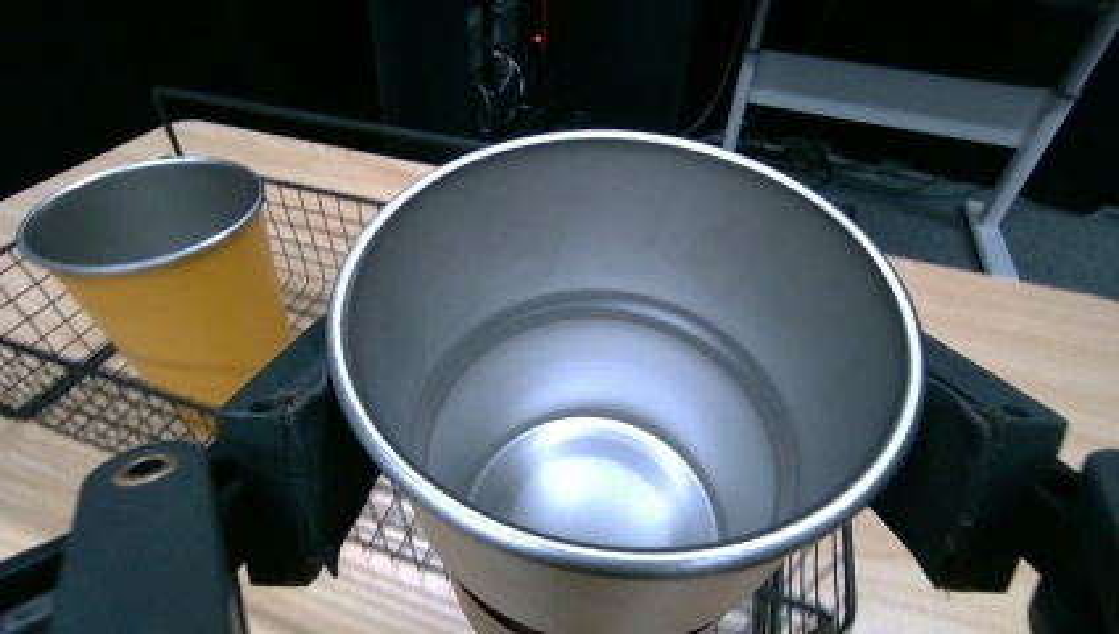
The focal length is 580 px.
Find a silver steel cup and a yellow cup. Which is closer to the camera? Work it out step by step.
Silver steel cup: at (621, 368), depth ≈ 11.8 cm
Yellow cup: at (170, 283), depth ≈ 20.9 cm
Comparison: 11.8 < 20.9
Closer to the camera: silver steel cup
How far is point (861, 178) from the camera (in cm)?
179.7
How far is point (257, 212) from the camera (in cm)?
23.1
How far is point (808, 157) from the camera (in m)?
1.884
